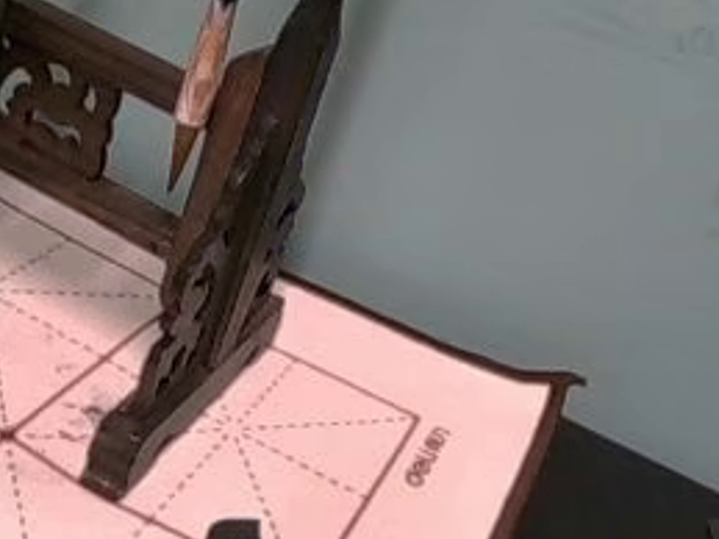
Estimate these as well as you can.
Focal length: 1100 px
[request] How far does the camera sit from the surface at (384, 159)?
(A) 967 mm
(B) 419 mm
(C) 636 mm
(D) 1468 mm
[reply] (B)
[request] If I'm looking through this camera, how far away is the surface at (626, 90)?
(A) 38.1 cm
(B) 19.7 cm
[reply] (A)
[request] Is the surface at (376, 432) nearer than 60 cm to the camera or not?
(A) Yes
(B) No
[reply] (A)
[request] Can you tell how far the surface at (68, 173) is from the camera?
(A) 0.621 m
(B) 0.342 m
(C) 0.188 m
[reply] (B)
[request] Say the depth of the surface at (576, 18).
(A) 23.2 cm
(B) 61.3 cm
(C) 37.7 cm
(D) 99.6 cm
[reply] (C)
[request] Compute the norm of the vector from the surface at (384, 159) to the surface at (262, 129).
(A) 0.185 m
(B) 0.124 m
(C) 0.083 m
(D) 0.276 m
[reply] (B)
